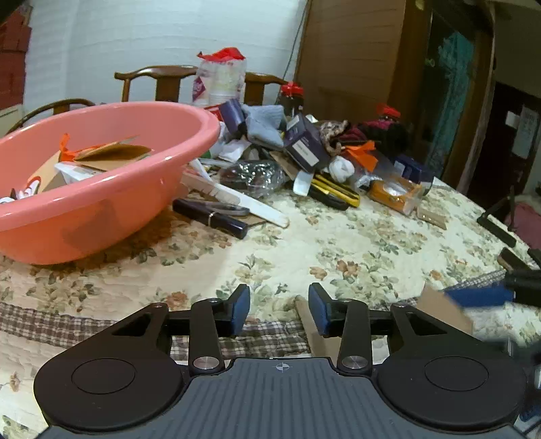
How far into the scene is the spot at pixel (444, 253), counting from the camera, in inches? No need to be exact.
Roughly 12 in
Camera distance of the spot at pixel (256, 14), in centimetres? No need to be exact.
Roughly 107 cm
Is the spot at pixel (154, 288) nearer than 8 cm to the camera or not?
No
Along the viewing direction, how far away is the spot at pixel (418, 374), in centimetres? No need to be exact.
Roughly 5 cm
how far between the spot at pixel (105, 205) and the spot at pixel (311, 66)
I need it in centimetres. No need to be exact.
Roughly 149 cm
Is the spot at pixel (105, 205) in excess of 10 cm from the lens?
Yes
